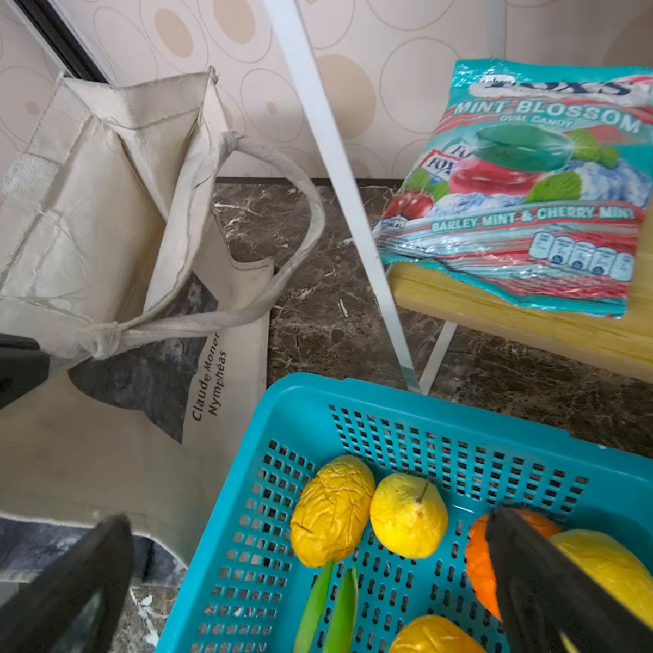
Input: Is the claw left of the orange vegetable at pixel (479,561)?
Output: yep
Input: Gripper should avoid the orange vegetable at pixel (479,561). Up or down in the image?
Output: up
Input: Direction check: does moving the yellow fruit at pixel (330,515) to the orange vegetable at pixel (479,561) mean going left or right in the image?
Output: right
